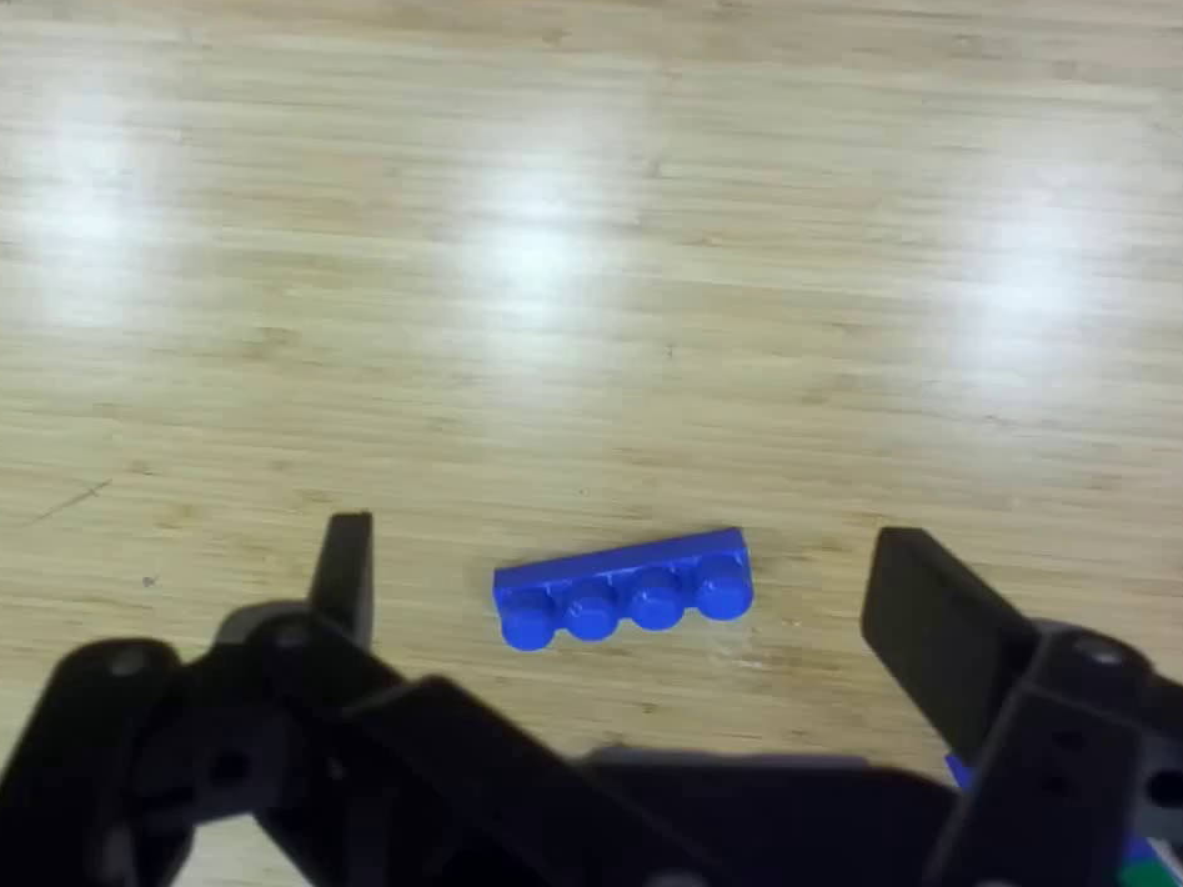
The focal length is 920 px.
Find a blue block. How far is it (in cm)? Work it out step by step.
Position in the image: (621, 585)
Edge pixels: (498, 614), (751, 569)
Span in pixels = √((751 − 498)² + (614 − 569)²) = 257 px
Actual span ≈ 12.4 cm
Depth = focal length × actual span ÷ span in pixels = 920 × 12.4 ÷ 257 = 44.4 cm
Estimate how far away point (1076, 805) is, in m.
0.082
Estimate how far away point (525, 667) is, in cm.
51.1
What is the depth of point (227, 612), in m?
0.513
